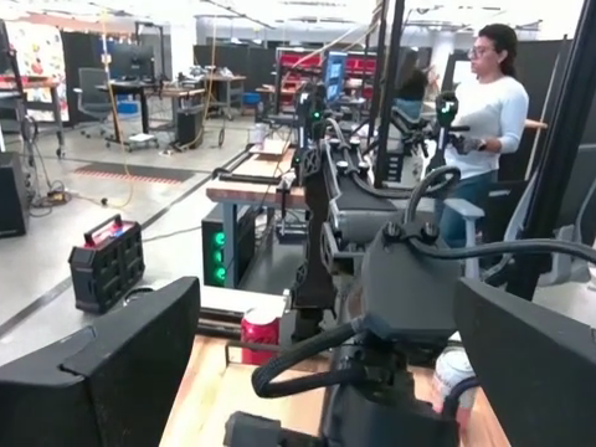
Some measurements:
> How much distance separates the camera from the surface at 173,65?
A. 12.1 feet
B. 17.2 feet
B.
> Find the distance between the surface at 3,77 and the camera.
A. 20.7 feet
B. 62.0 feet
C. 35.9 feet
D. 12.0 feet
D.
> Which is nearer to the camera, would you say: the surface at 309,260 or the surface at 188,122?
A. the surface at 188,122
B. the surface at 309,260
B.
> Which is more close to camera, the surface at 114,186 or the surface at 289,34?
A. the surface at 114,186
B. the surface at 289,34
A.
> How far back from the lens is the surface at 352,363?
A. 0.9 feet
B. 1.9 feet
A.
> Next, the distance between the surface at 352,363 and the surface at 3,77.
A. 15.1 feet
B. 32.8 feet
A.
